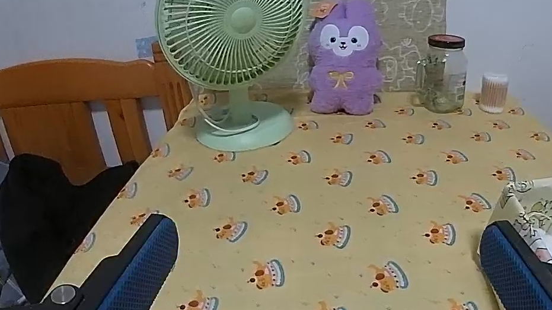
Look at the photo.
If this photo were printed on thin paper and viewed from the front, which side would the cotton-swab tub at pixel (495, 92) be on, right or left?
right
If a tracker's offset is estimated x minus true x (rightward positive), and it put the estimate on the green desk fan when the truth was the purple plush bunny, is the offset negative or positive?
negative
A vertical partition drawn in the image halfway between the purple plush bunny and the green desk fan splits the picture in two. Which part holds the green desk fan: right or left?
left
